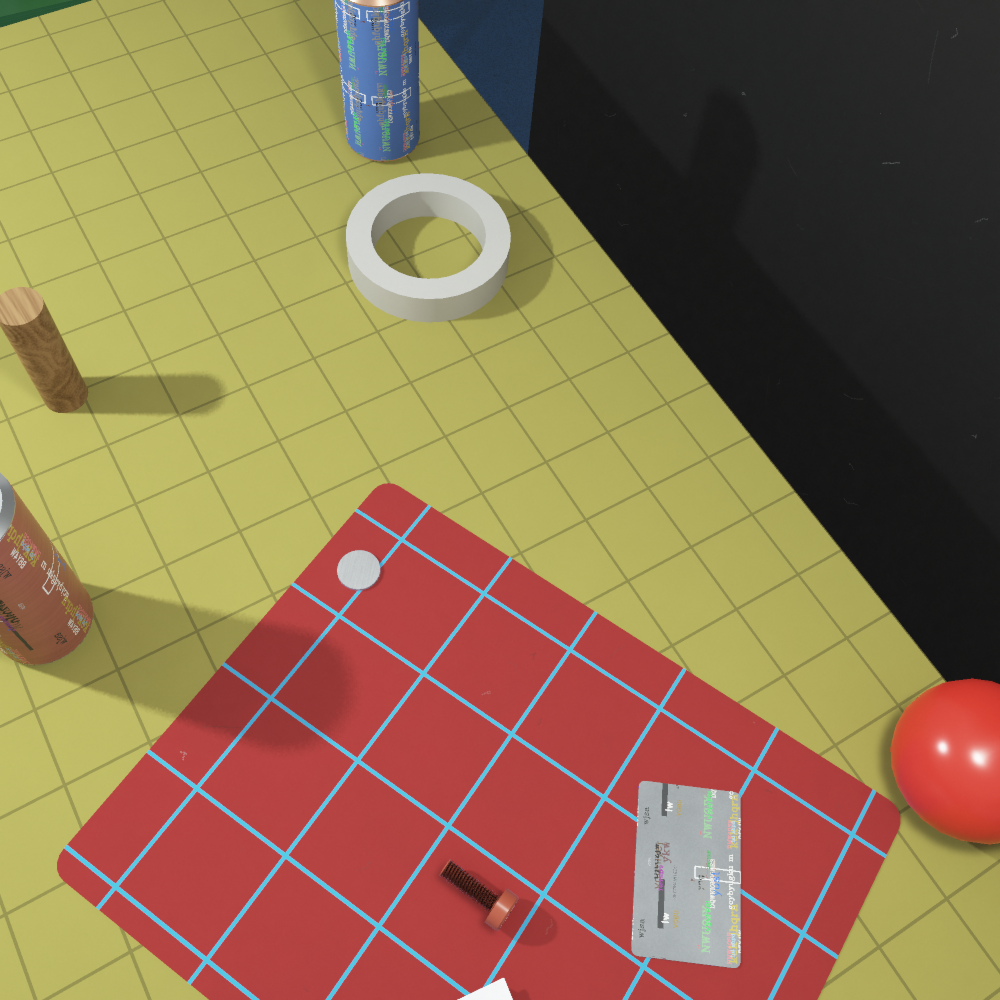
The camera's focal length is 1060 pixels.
[INFO] spatial distance pixel x=426, y=73 to the coin at x=358, y=570: 418 mm
[INFO] range to the card at x=687, y=875: 539 mm
[INFO] further back: the coin at x=358, y=570 or pixel x=426, y=73: pixel x=426, y=73
[INFO] the cylinder at x=41, y=349 ↔ the card at x=687, y=875 distance: 451 mm
[INFO] measured depth of the cylinder at x=41, y=349: 594 mm
[INFO] pixel x=13, y=566 camera depth: 485 mm
